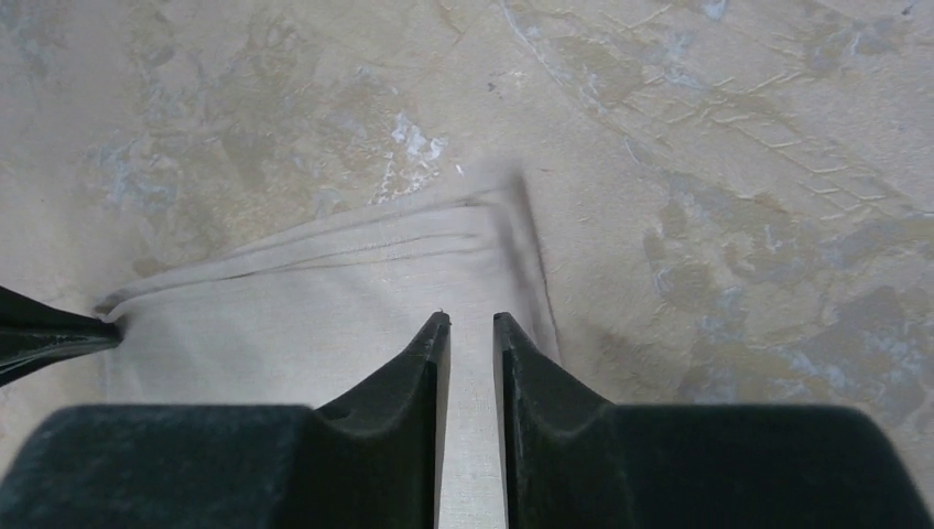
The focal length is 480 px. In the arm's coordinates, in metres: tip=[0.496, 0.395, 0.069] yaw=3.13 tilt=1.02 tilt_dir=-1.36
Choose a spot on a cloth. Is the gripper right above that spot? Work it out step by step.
Cloth: pixel (263, 325)
Going straight down, the gripper lands at: (512, 319)
Gap right in the image ≈ -0.128 m
Gap up in the image ≈ -0.003 m
Image right, in the arm's axes = (cos(yaw), sin(yaw)) = (cos(3.13), sin(3.13)) = (-1.000, 0.012)
Image up, in the arm's axes = (-sin(yaw), cos(yaw)) = (-0.012, -1.000)
Move = gap right * image right + gap up * image up = -0.128 * (-1.000, 0.012) + (-0.003) * (-0.012, -1.000) = (0.128, 0.001) m
New position = tip + move = (0.496, 0.395) + (0.128, 0.001) = (0.624, 0.396) m
Length of the move = sqrt(0.128^2 + 0.001^2) = 0.128 m
Lined up (within 0.02 m)? 0.128 >= 0.02, so no
